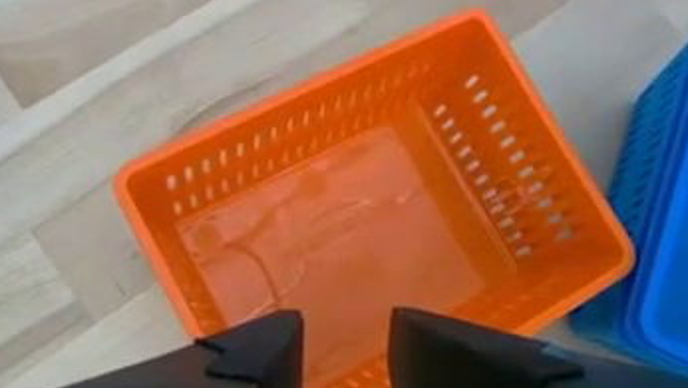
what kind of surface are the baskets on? They're on a pale, greyish wood-look plank surface.
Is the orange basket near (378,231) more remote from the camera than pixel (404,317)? Yes
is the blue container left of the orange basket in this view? No, the blue container is to the right of the orange basket.
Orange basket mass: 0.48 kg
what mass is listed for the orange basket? 0.48 kg
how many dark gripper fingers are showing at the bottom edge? Two fingers
